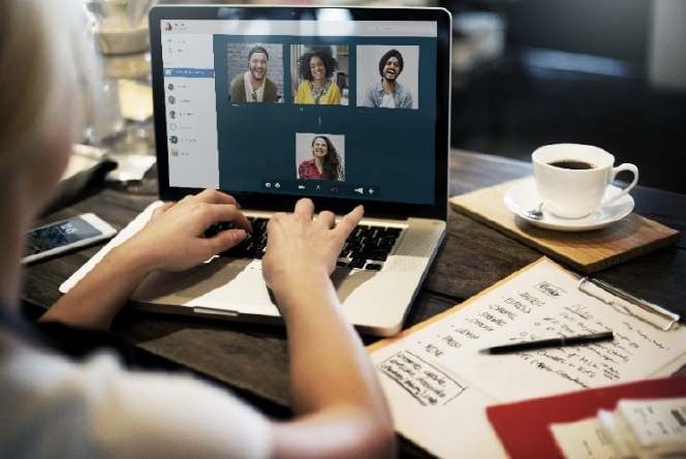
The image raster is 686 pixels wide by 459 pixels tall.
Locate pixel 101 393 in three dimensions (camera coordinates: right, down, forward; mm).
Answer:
(-162, 110, 479)

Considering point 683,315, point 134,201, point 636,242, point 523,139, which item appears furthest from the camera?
point 523,139

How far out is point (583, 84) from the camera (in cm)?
405

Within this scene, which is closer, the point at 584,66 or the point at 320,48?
the point at 320,48

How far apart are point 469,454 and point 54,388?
1.34 ft

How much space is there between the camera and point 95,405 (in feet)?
1.55

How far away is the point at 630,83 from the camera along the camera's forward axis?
387 cm

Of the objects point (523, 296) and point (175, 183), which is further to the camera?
point (175, 183)

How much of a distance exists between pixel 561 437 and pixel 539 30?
394 cm

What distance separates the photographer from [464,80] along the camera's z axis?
162 inches

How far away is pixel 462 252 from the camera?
44.5 inches

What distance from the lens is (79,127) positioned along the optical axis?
629mm

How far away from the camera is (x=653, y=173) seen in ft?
10.8

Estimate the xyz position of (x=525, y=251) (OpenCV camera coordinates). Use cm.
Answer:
(29, 3, 112)

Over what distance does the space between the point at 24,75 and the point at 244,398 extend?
1.52 ft

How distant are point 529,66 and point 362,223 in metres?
3.42

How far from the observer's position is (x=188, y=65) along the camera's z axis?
120 cm

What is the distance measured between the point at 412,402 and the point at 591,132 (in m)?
3.20

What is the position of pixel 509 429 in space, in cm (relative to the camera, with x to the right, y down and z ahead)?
(17, 20, 72)

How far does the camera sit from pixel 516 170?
144 centimetres

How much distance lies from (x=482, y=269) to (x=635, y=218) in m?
0.30

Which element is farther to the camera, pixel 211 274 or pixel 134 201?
pixel 134 201

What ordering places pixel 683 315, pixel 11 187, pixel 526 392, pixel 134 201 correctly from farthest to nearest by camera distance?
pixel 134 201 → pixel 683 315 → pixel 526 392 → pixel 11 187
